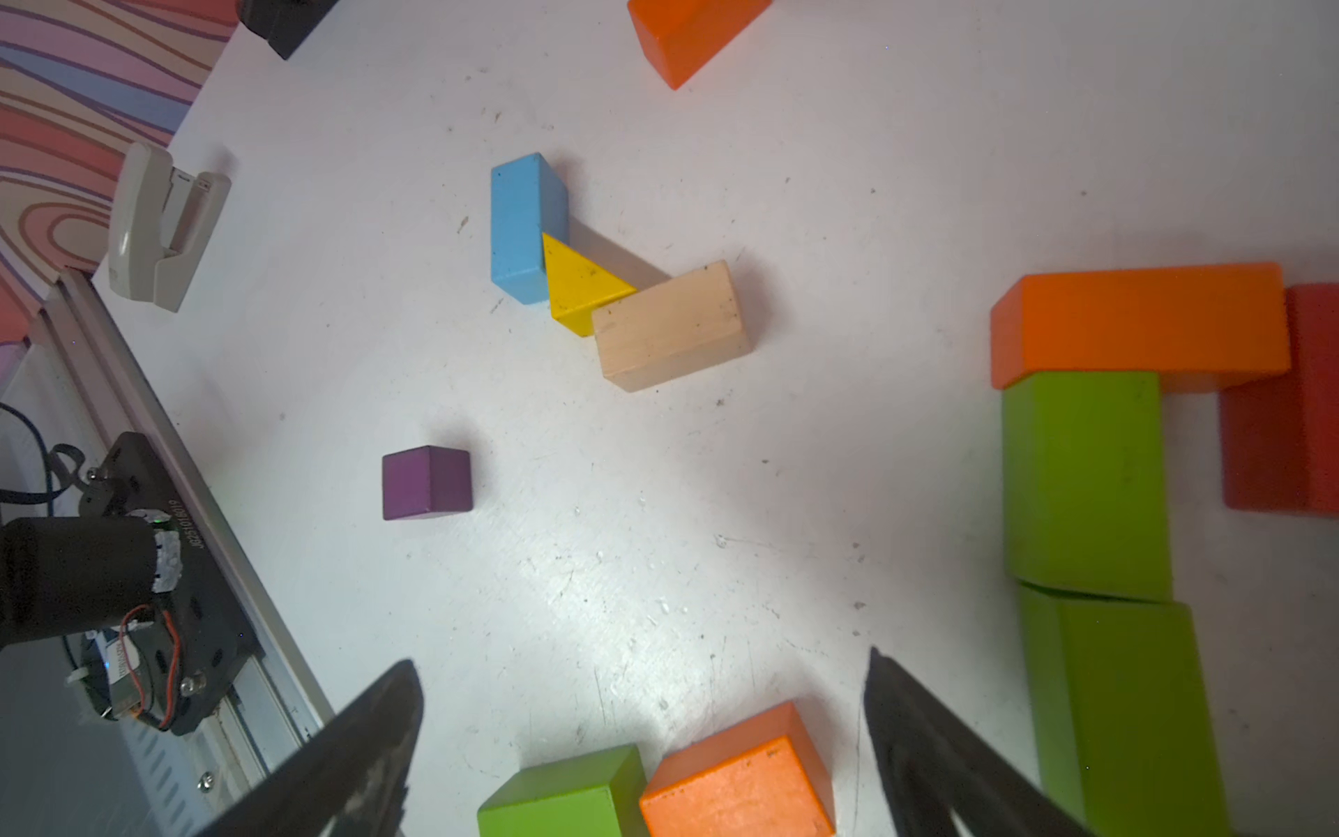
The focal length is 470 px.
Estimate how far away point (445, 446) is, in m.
0.26
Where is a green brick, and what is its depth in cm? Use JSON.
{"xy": [563, 793], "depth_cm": 17.8}
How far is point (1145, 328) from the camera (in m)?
0.14
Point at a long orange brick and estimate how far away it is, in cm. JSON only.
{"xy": [1137, 326], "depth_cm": 14.2}
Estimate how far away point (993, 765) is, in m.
0.07
